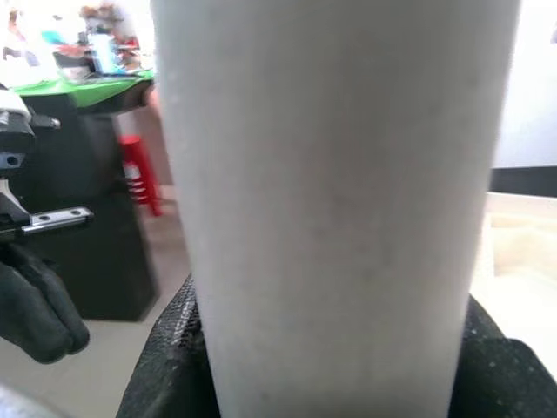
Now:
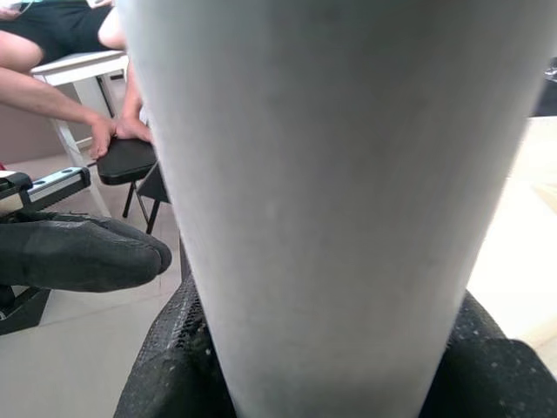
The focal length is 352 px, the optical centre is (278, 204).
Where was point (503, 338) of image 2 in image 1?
on the gripper
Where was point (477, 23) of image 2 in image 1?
out of view
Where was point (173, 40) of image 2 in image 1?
out of view
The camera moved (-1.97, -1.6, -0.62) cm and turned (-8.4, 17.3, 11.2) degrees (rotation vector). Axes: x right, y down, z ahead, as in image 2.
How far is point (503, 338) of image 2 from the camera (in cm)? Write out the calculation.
Same point in image 1: it moves with the camera, so can't triangulate
Depth by eye ≈ 6.2 cm
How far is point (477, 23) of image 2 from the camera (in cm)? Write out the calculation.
Same point in image 1: out of view, so can't triangulate
Depth by eye ≈ 3.6 cm
